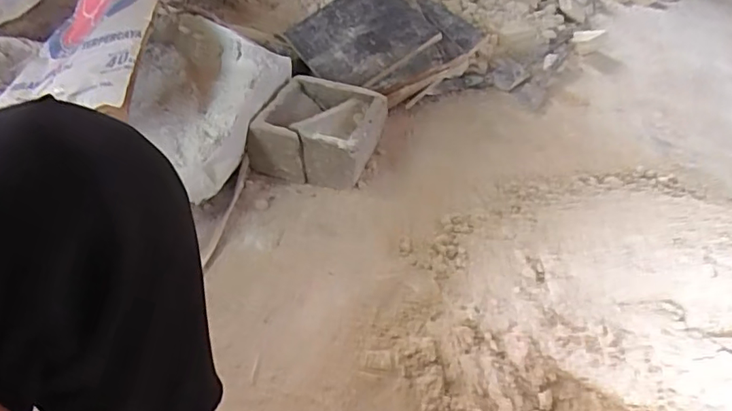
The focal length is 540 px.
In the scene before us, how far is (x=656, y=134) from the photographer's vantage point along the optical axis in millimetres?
1200

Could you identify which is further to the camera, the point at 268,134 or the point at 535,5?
the point at 535,5

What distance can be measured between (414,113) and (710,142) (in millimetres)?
638

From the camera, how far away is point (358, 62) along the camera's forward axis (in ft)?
3.469

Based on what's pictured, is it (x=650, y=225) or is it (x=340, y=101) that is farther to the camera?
(x=340, y=101)

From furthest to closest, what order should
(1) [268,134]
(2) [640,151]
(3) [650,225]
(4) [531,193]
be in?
(2) [640,151] → (4) [531,193] → (1) [268,134] → (3) [650,225]

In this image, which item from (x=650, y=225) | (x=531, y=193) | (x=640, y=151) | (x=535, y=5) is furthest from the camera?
(x=535, y=5)

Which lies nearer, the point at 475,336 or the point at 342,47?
the point at 475,336

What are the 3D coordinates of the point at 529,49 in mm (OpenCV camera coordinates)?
(406, -390, 1362)

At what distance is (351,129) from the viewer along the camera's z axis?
923 mm

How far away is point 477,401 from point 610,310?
0.677 ft

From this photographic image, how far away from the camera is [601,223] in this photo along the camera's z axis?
0.860 metres

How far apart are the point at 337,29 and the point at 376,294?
565mm

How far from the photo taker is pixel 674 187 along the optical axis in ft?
3.435

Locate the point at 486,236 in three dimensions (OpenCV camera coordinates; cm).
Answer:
(19.1, 5.0, 87.3)

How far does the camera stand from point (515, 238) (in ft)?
2.812

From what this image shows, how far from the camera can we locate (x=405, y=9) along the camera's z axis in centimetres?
111.1

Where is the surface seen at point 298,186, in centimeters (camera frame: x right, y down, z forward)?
(-11.8, -3.3, 93.9)

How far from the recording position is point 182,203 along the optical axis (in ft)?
1.092

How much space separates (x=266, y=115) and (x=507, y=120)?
0.524 m

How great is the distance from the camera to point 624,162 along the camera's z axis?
1060mm

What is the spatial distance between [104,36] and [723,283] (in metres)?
0.944

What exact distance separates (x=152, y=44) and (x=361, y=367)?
2.340 feet
